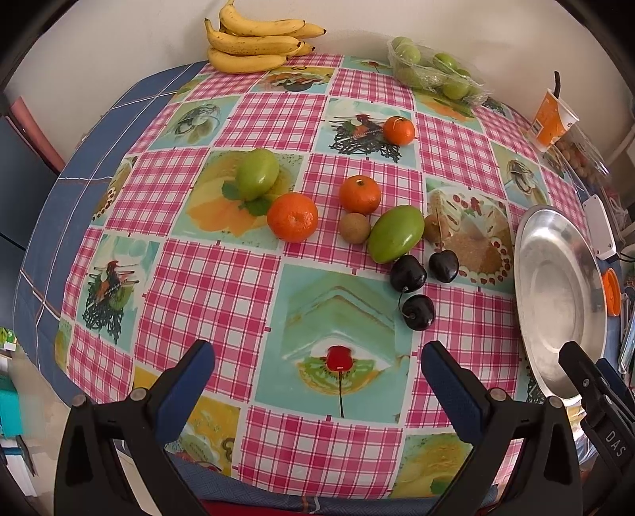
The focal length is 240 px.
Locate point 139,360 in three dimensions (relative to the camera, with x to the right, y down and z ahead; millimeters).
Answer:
(-162, 80, 170)

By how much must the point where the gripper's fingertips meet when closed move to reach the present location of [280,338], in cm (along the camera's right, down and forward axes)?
(-2.7, 1.5, 4.9)

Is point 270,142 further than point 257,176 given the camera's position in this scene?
Yes

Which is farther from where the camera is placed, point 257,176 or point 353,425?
point 257,176

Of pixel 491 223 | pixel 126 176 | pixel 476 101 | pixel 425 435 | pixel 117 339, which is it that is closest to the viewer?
pixel 425 435

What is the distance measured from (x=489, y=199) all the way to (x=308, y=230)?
0.216 metres

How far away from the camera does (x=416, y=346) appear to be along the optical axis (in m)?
0.176

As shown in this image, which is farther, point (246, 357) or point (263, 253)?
point (263, 253)

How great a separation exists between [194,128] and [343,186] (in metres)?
0.241

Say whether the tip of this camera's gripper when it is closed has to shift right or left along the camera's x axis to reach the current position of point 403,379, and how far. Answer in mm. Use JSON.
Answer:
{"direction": "right", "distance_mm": 67}

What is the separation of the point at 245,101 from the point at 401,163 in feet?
0.771

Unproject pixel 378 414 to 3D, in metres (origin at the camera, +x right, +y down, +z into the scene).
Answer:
(0.047, 0.107, 0.159)

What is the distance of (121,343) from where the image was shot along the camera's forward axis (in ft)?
0.569

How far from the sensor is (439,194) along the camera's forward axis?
0.726 feet

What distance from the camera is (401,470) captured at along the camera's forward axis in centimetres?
13.9

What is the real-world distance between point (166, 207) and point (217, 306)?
5.18 inches

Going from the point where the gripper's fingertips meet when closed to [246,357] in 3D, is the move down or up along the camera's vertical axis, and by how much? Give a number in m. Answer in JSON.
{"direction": "down", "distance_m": 0.031}

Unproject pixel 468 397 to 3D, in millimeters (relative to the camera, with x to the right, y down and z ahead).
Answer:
(52, 43, 64)

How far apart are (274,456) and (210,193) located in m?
0.248

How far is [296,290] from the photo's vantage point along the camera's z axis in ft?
0.629

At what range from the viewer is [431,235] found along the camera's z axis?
0.197 meters

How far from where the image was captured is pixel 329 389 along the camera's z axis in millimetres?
166

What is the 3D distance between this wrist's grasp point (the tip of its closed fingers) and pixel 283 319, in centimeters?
5.9

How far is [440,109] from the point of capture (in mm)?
272

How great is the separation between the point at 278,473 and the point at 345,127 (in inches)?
13.98

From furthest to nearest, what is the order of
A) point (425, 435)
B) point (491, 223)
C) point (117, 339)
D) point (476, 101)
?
1. point (476, 101)
2. point (491, 223)
3. point (117, 339)
4. point (425, 435)

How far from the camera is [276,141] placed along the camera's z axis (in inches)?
9.69
